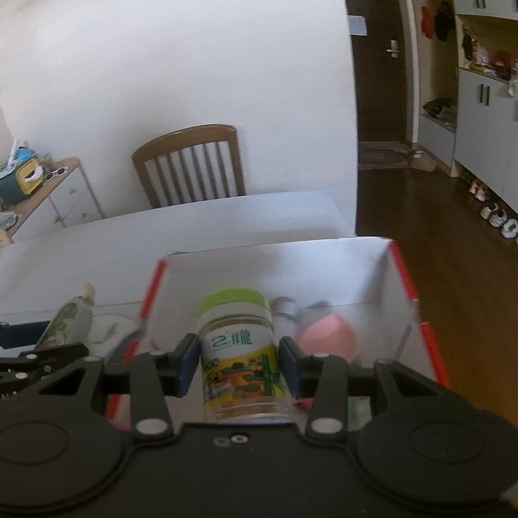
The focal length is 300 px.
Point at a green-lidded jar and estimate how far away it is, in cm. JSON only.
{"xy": [237, 355], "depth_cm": 12.7}
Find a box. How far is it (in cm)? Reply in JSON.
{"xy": [403, 271], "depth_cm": 27.2}
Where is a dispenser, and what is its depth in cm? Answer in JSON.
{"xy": [68, 323], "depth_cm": 19.5}
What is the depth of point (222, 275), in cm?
36.7
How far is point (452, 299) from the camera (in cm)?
119.0
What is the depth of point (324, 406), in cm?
6.6
